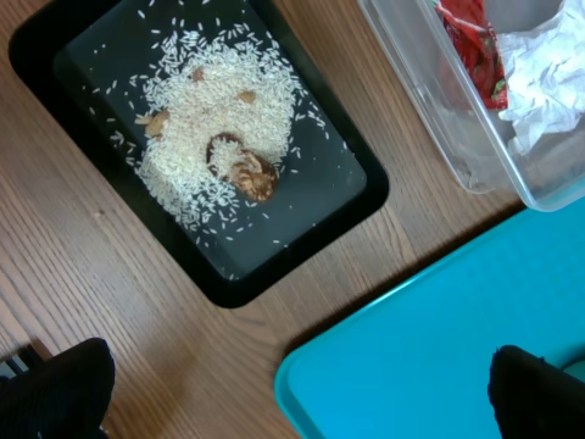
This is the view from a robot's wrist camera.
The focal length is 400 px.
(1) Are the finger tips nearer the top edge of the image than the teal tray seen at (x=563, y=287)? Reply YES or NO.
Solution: NO
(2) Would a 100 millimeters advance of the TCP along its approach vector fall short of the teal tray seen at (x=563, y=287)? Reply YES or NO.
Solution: YES
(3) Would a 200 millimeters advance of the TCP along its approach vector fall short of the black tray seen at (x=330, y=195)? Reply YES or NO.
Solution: YES
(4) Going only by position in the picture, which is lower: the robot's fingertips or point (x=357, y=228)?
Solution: The robot's fingertips
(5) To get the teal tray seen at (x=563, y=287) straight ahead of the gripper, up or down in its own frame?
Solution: Down
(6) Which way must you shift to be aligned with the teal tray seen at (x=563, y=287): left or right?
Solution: Right
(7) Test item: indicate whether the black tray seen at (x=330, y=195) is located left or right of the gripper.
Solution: Right
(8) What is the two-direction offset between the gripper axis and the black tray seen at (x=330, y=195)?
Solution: Right by 24 millimeters, down by 68 millimeters
